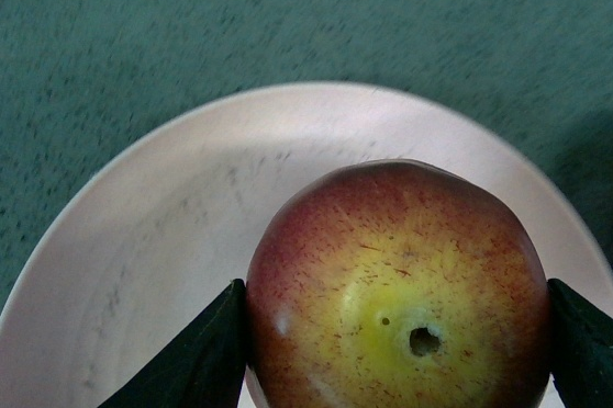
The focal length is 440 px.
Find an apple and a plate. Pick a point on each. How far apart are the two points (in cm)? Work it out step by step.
Apple: pixel (399, 297), depth ≈ 8.1 cm
Plate: pixel (167, 225), depth ≈ 18.1 cm
Difference in the image plane ≈ 8.5 cm
Depth difference = 18.1 − 8.1 = 10.0 cm
Total distance = √(difference in the image plane² + depth difference²) = √(8.5² + 10.0²) = 13.1 cm
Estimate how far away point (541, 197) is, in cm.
18.1
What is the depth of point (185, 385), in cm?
6.9
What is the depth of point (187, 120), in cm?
17.7
